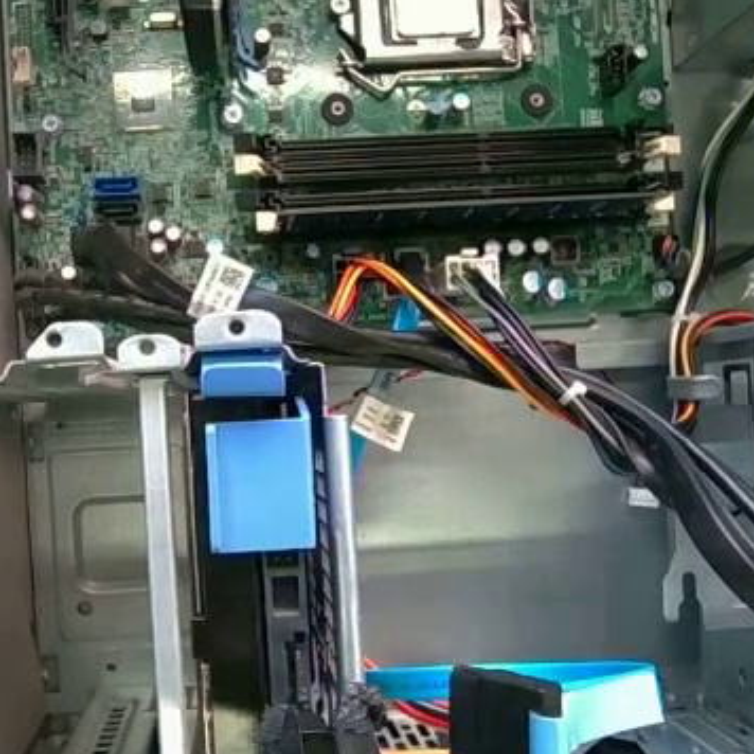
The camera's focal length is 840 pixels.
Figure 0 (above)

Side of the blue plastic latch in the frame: left.
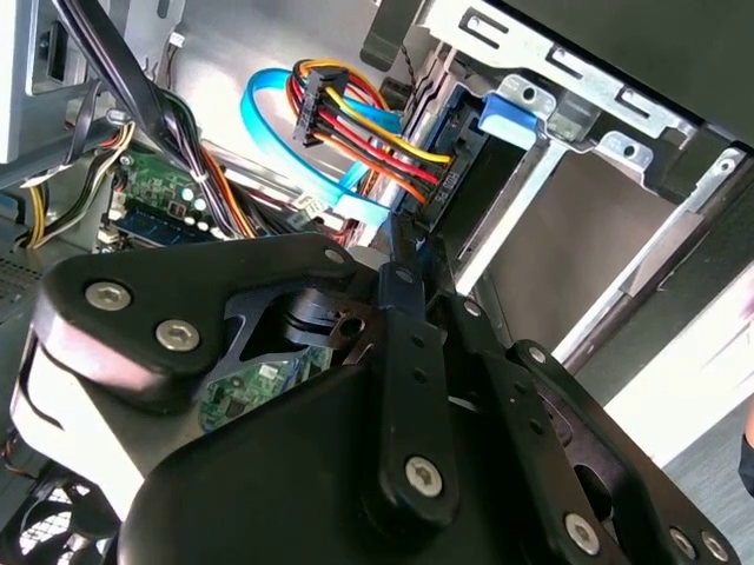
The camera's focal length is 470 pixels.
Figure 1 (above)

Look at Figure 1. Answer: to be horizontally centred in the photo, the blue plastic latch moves left.
